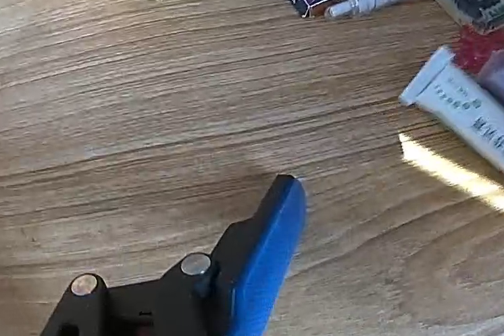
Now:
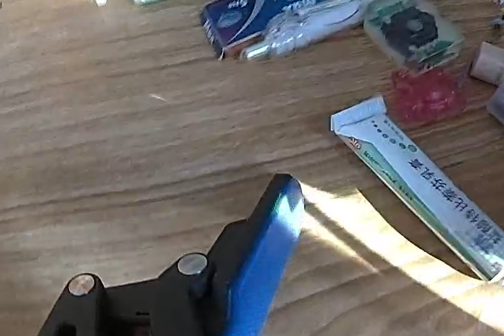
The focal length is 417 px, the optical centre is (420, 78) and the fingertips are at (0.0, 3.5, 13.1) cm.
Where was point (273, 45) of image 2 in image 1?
[356, 5]
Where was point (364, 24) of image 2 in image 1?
out of view
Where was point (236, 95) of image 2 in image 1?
[322, 49]
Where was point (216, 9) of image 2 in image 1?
out of view
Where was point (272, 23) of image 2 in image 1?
out of view
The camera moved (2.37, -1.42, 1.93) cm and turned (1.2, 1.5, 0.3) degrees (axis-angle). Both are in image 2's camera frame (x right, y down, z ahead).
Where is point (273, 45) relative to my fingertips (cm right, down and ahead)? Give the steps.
Same point in image 1: (356, 5)
Lens distortion: too large to triangulate
Estimated depth ≈ 14.7 cm
Right of the camera ≈ -5.4 cm
Down from the camera ≈ -1.2 cm
Offset = (right, down, depth) − fingertips = (-5.4, -1.2, 14.7) − (0.0, 3.5, 13.1) = (-5.4, -4.7, 1.6) cm
Between the fingers? no
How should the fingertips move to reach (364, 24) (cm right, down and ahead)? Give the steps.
Same point in image 1: out of view, so can't triangulate
Estimated depth ≈ 16.4 cm
Right of the camera = (x − centre x) × depth / focal length = (364 − 420) × 16.4 / 417 = -2.2 cm
Down from the camera = (y − centre y) × depth / focal length = (24 − 78) × 16.4 / 417 = -2.1 cm
Offset = (right, down, depth) − fingertips = (-2.2, -2.1, 16.4) − (0.0, 3.5, 13.1) = (-2.2, -5.6, 3.3) cm
Between the fingers? no
